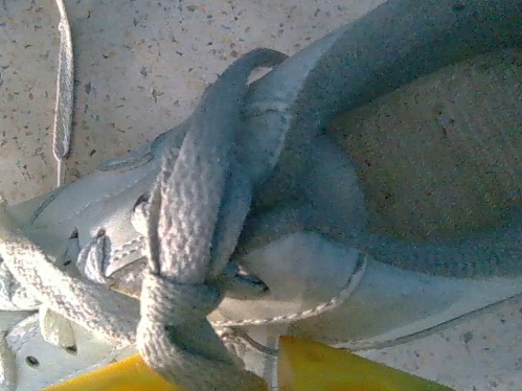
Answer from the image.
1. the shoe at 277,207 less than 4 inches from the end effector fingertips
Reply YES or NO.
YES.
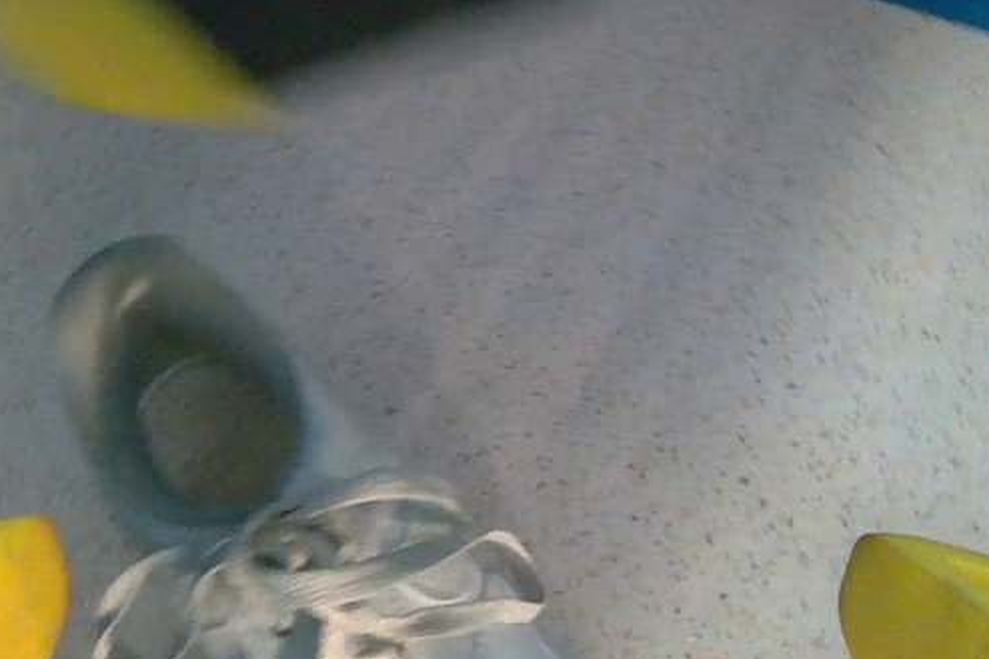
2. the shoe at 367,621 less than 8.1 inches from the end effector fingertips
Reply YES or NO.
YES.
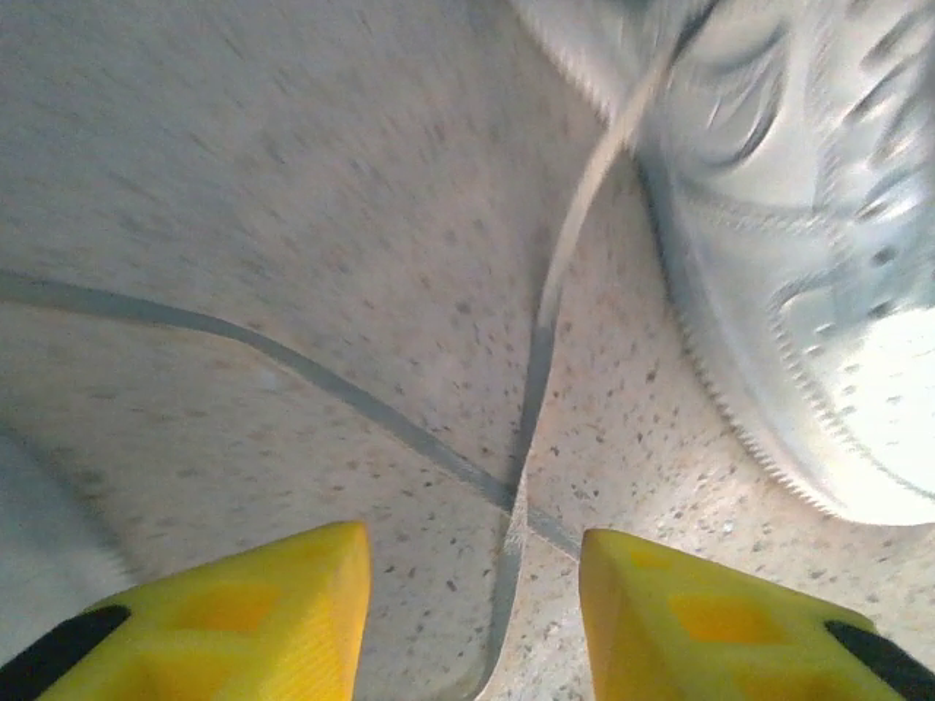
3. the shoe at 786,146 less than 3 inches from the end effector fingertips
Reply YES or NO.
NO.
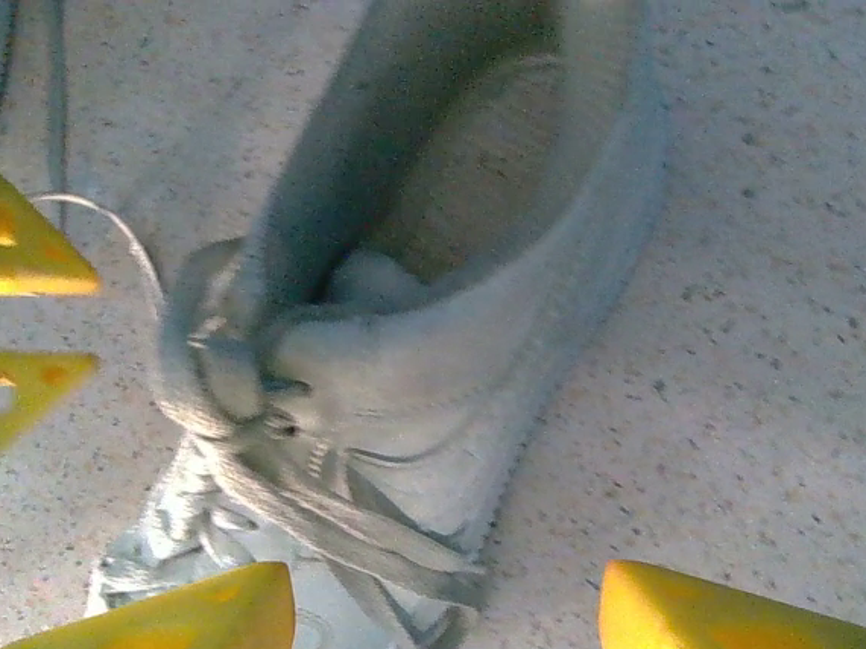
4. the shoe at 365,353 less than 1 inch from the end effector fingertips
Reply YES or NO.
NO.
